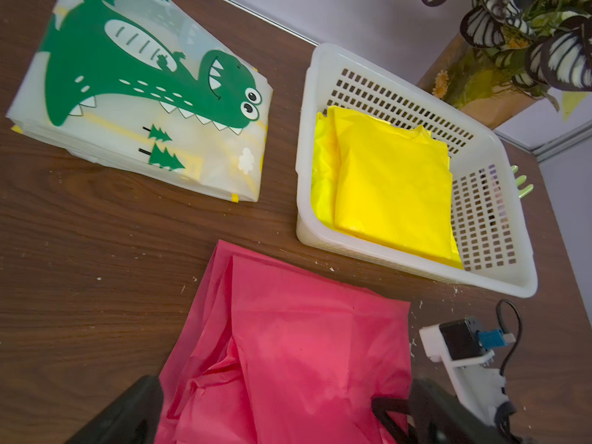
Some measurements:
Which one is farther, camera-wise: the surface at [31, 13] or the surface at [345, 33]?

The surface at [345, 33]

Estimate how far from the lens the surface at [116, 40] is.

26.4 cm

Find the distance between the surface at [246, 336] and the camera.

24.5 cm

